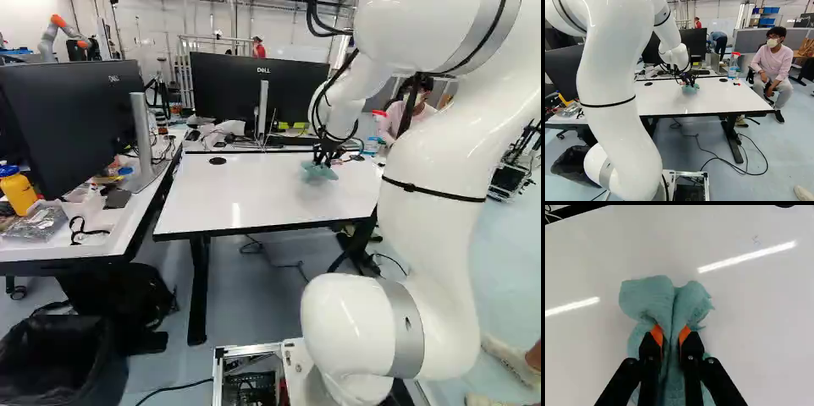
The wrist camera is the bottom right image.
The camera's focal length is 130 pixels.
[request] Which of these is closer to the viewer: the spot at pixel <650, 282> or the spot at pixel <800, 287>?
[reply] spot at pixel <650, 282>
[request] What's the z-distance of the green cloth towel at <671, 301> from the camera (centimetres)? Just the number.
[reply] 14.4
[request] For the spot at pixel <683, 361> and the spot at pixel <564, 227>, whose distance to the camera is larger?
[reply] spot at pixel <564, 227>
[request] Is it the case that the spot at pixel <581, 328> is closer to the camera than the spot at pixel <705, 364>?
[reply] no
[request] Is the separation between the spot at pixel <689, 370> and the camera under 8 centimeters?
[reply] no
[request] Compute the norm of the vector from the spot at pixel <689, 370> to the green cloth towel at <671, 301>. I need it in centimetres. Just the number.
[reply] 7.0
